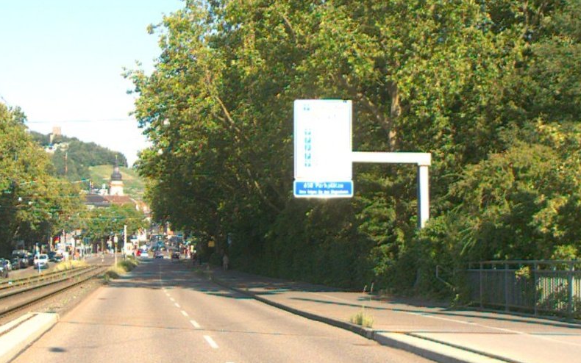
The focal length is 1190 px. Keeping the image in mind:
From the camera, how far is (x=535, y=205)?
29.7m

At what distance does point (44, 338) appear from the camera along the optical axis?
22.5 meters

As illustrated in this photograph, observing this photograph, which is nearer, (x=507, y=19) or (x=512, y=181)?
(x=512, y=181)

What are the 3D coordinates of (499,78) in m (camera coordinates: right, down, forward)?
(6.86, -3.22, 40.28)

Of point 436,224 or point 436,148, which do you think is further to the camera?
point 436,148

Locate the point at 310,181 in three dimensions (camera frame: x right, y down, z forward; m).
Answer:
(0.65, 0.00, 40.03)

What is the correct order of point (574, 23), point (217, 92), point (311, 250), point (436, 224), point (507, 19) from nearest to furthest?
point (436, 224)
point (574, 23)
point (507, 19)
point (311, 250)
point (217, 92)

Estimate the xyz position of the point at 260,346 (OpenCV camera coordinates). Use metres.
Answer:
(-0.53, 2.84, 21.40)

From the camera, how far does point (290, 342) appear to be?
22446 mm

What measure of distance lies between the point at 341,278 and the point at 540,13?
559 inches

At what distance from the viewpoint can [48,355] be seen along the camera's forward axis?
18656 mm

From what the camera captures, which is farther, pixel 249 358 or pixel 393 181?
pixel 393 181

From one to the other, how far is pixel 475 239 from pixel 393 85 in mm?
14020

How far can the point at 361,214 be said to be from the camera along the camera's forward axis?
45244 millimetres

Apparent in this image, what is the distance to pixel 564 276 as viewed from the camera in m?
26.5

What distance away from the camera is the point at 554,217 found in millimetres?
27330

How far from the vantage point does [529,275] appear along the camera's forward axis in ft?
92.6

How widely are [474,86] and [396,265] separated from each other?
6528 millimetres

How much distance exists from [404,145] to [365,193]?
398 cm

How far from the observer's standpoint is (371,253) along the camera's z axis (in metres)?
44.0

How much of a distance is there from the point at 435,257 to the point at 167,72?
28.9 m

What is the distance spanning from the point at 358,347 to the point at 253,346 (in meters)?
1.93

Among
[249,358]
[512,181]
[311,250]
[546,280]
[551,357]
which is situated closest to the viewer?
[551,357]
